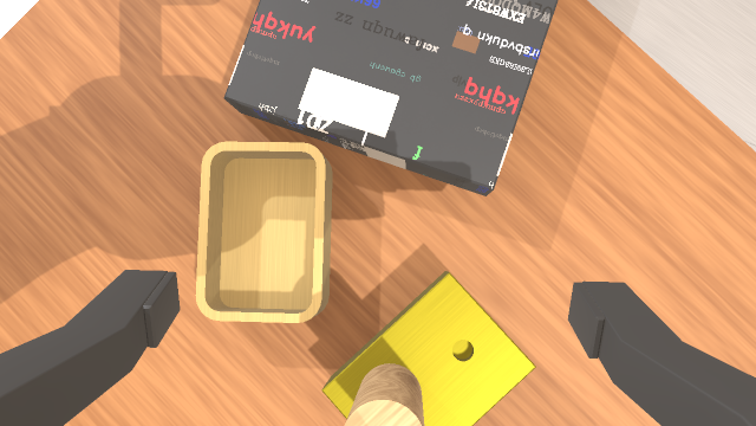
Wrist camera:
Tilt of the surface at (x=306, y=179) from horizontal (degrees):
0
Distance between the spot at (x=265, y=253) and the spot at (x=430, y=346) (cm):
7.8
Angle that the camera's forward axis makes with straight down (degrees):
5
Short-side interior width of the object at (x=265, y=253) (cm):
4.1
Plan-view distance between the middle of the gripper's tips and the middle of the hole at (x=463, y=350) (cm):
3.6
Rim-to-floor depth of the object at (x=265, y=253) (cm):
1.8
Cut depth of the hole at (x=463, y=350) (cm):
0.5
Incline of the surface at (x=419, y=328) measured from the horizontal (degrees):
0
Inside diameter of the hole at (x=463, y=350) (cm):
0.8
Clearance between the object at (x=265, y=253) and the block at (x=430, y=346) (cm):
2.2
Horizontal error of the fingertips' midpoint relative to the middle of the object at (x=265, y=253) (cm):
5.2
